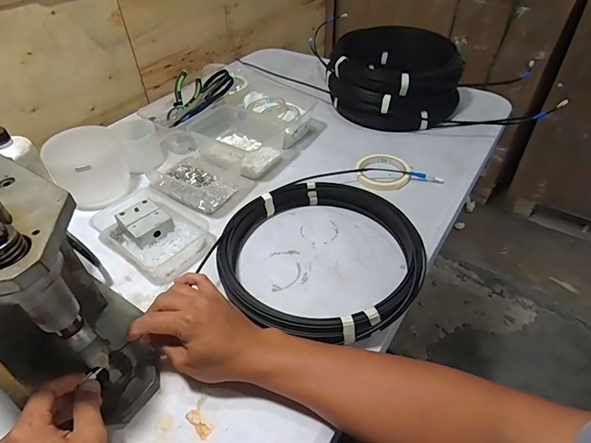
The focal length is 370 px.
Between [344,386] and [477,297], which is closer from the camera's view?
[344,386]

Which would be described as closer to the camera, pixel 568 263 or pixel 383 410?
pixel 383 410

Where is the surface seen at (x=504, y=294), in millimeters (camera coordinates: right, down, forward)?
(735, 259, 1313)

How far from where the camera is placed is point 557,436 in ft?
0.950

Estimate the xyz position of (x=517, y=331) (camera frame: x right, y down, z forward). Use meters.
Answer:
(0.713, 0.357, 1.205)

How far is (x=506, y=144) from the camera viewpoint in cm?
141.7

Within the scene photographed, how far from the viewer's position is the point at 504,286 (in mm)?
1329

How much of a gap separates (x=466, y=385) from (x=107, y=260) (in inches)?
19.59

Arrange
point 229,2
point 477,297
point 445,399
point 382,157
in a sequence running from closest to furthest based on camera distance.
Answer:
point 445,399 → point 382,157 → point 229,2 → point 477,297

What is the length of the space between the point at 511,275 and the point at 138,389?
1363 mm

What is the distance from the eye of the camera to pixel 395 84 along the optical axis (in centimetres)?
71.5

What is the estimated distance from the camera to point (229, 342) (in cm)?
37.1

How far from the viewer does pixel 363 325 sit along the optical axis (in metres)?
0.417

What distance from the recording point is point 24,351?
1.250ft

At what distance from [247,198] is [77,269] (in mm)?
311

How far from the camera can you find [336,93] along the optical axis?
0.802 m

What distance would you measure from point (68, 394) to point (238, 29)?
119.7 cm

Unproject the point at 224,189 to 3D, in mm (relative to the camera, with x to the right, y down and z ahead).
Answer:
(-129, -57, 657)

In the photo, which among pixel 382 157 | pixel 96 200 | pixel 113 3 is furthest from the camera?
pixel 113 3

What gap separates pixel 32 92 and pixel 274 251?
0.679m

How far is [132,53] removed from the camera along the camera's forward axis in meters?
0.950

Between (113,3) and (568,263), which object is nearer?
(113,3)

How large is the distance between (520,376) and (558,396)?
10.1cm
